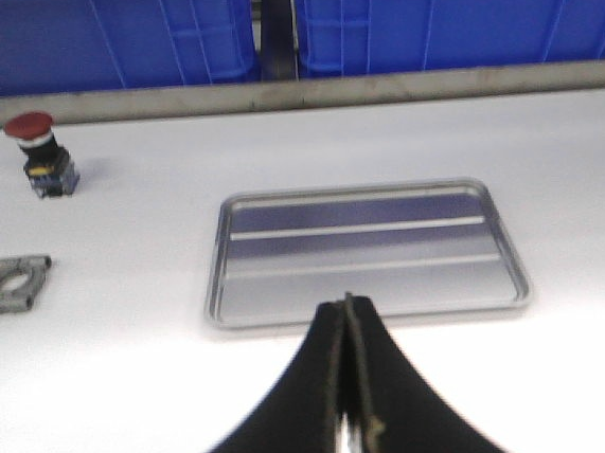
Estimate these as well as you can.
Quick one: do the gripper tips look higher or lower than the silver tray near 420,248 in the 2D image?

Lower

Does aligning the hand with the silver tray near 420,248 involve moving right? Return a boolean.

True

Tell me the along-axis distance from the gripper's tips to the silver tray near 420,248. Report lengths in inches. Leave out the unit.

11.1

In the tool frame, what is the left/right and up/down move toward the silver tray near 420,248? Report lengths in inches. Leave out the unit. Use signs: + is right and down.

2.5, 4.6

